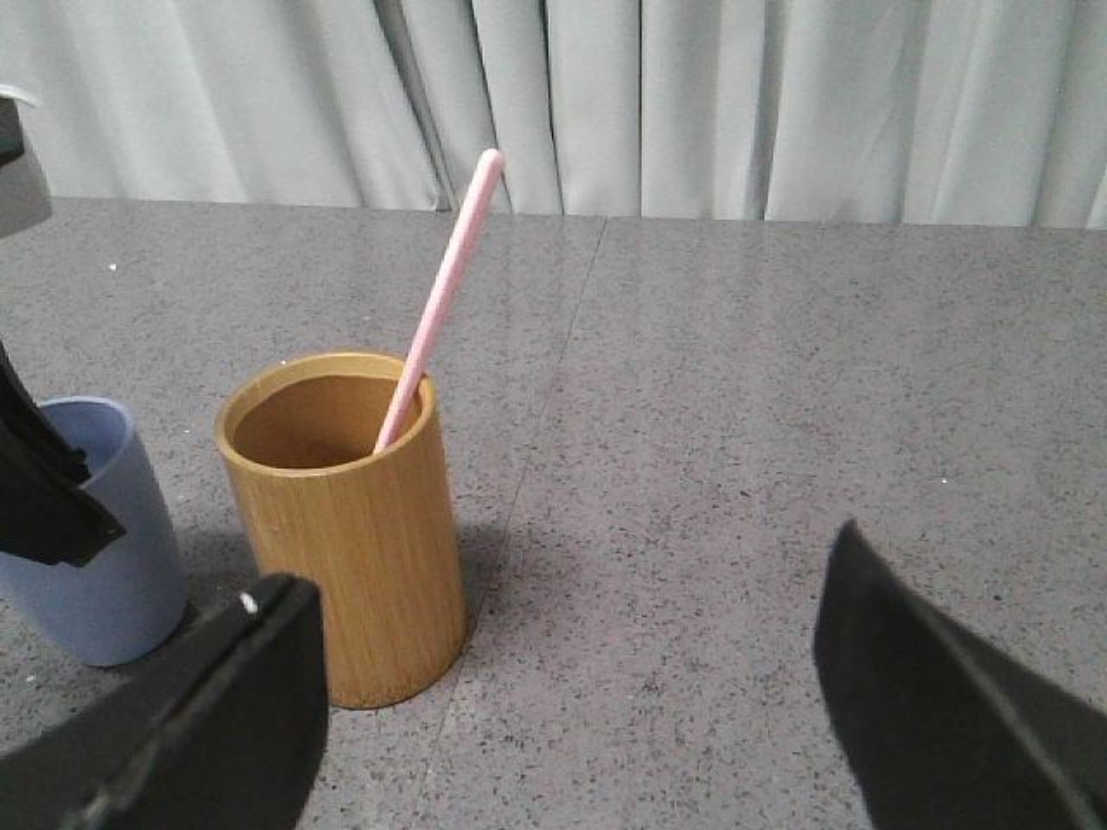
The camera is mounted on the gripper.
(1) Does the bamboo holder near (351, 519) measure less than 2 in in width?
Solution: no
(2) Seen in the photo, is the bamboo holder near (351, 519) positioned left or right of the blue cup?
Solution: right
